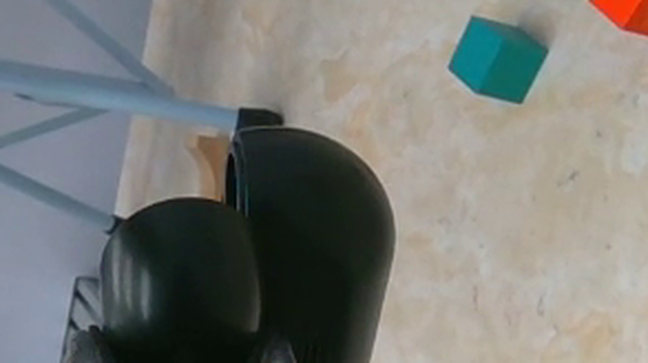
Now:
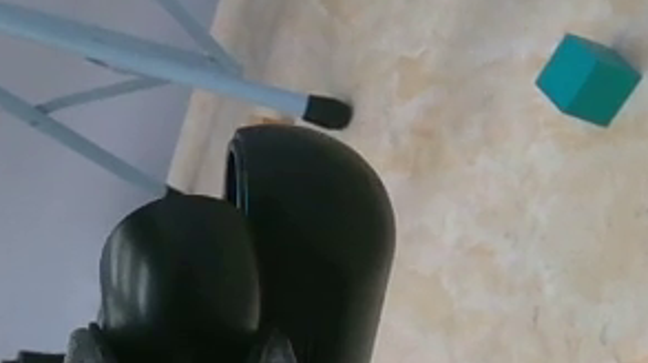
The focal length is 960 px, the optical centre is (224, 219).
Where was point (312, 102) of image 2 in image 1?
[243, 116]
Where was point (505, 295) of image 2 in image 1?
[444, 280]
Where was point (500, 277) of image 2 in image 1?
[438, 263]
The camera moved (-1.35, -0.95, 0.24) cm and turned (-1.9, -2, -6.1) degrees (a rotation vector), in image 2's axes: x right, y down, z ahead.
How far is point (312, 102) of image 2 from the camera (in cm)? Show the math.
Match in image 1: (243, 116)
Lens distortion: small
Corrected for the turn = (243, 116) rotated by (1.9, 2, 6.1) degrees = (289, 88)
Disparity in x = 289 - 312 = -23 px
Pixels from centre = 289 - 224 = 65 px
Depth = (focal length · move right - pixels from centre · move ahead) / disparity = (960 · (-1.35) - 65 · 0.24) / (-23) = (-1296 - 15.6) / (-23) = -1311.6 / (-23) = 57.0 cm
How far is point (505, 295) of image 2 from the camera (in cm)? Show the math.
Match in image 1: (444, 280)
Lens distortion: small
Corrected for the turn = (444, 280) rotated by (1.9, 2, 6.1) degrees = (473, 273)
Disparity in x = 473 - 505 = -32 px
Pixels from centre = 473 - 224 = 249 px
Depth = (focal length · move right - pixels from centre · move ahead) / disparity = (960 · (-1.35) - 249 · 0.24) / (-32) = (-1296 - 59.76) / (-32) = -1355.76 / (-32) = 42.4 cm
